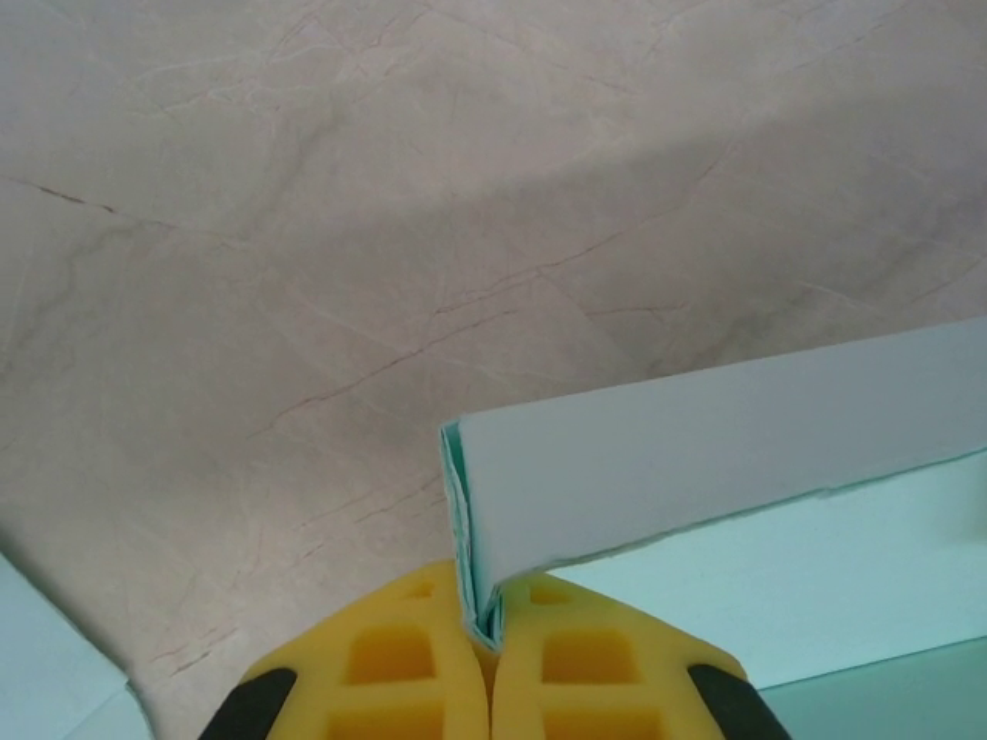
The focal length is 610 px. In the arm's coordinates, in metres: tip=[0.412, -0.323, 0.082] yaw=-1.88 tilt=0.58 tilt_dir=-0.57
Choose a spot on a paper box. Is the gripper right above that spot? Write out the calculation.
Paper box: pixel (694, 447)
Going straight down, the gripper lands at: (449, 537)
Gap right in the picture: about 0.023 m
Gap up in the picture: about 0.023 m
Picture right, in the arm's axes = (cos(yaw), sin(yaw)) = (cos(-1.88), sin(-1.88)) = (-0.304, -0.953)
Picture up, in the arm's axes = (-sin(yaw), cos(yaw)) = (0.953, -0.304)
Move = gap right * picture right + gap up * picture up = 0.023 * (-0.304, -0.953) + 0.023 * (0.953, -0.304) = (0.015, -0.029) m
Goal = tip + move = (0.412, -0.323) + (0.015, -0.029) = (0.427, -0.352) m
Length of the move = sqrt(0.015^2 + (-0.029)^2) = 0.033 m
Lined up (within 0.02 m)? 0.033 >= 0.02, so no
